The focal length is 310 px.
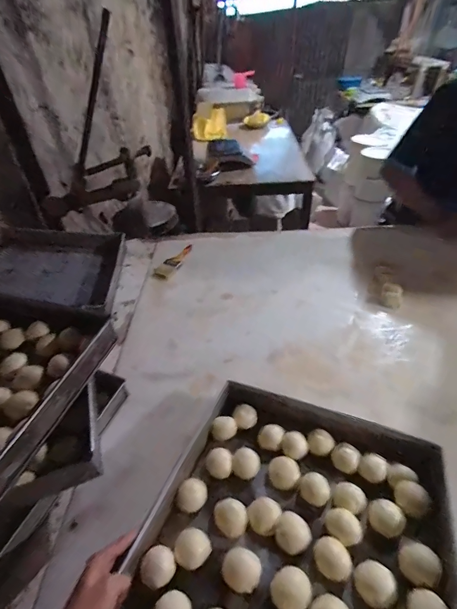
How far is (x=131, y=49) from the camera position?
2224 millimetres

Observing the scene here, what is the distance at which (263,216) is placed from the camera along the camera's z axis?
2353 mm

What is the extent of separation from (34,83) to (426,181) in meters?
1.77

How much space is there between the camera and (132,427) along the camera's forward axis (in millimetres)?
675

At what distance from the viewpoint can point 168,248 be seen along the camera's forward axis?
1183mm

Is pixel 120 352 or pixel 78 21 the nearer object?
pixel 120 352

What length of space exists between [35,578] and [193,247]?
945 millimetres

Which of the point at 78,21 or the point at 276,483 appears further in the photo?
the point at 78,21

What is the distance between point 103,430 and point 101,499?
0.423 feet

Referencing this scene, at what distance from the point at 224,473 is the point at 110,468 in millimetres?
229

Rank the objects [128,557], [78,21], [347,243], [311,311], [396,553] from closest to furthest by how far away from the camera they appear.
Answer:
[128,557], [396,553], [311,311], [347,243], [78,21]

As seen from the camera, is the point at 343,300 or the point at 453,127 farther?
the point at 453,127

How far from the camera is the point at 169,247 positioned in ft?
3.91

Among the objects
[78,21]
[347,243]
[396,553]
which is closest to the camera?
[396,553]

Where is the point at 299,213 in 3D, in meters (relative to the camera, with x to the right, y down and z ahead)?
(0.479, -0.612, 2.114)

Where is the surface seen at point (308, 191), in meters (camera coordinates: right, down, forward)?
(0.513, -0.726, 2.028)

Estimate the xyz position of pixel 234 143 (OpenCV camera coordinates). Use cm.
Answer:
(4.2, -104.9, 205.1)

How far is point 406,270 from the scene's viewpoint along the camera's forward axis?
102.8 centimetres

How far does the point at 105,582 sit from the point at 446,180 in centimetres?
155.8

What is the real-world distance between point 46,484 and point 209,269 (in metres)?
0.74

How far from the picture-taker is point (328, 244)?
1110mm

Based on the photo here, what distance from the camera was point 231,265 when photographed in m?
1.07

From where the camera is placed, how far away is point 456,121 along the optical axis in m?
1.15
